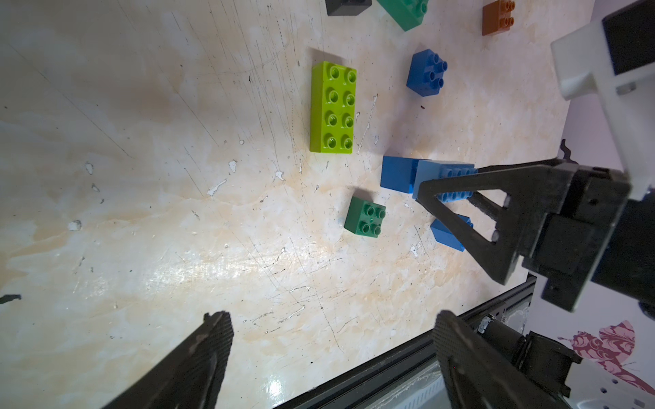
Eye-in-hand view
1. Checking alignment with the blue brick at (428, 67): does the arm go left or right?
right
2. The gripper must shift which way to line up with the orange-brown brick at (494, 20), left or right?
right
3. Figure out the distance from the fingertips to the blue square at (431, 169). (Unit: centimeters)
14.3 centimeters
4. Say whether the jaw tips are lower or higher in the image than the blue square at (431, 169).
lower
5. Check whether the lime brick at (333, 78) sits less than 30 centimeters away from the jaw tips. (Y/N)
Y
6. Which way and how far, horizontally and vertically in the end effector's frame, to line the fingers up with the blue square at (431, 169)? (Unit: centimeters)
8.3 centimeters to the right, then 2.2 centimeters up
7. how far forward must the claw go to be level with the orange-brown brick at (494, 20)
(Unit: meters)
0.290 meters
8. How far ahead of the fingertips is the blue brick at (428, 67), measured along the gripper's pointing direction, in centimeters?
19.8 centimeters
